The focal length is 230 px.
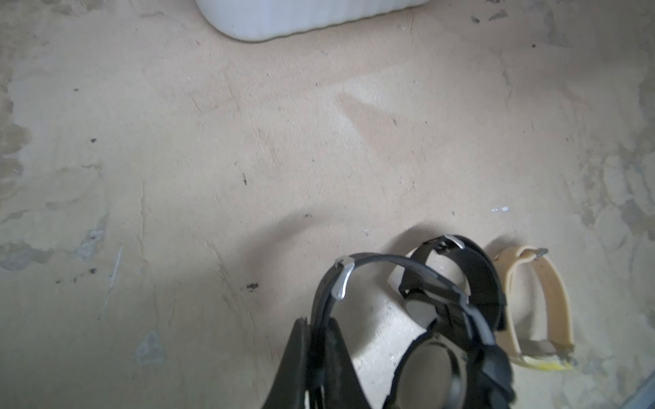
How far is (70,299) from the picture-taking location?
0.422ft

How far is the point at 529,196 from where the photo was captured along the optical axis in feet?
0.59

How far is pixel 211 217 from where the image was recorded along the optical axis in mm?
147

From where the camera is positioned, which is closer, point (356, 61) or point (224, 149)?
point (224, 149)

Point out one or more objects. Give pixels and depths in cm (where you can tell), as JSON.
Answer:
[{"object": "black watch", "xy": [375, 257]}, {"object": "tan watch", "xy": [556, 301], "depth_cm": 14.9}]

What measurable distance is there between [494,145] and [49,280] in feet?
1.03

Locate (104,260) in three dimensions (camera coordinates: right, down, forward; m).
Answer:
(-0.125, 0.034, 0.135)

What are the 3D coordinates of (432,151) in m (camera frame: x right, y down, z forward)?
(0.090, -0.034, 0.177)

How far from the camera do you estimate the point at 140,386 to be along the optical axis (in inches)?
4.86

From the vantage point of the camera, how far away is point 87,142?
14.8 cm

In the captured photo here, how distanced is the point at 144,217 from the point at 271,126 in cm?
9.9

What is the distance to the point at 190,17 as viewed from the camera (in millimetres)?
178

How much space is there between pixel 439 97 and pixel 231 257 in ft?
0.65

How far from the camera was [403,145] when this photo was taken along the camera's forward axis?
0.577 ft

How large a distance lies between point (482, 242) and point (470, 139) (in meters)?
0.08

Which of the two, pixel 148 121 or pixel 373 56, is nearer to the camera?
pixel 148 121

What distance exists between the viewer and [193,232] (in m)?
0.14

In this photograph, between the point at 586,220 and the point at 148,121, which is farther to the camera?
the point at 586,220
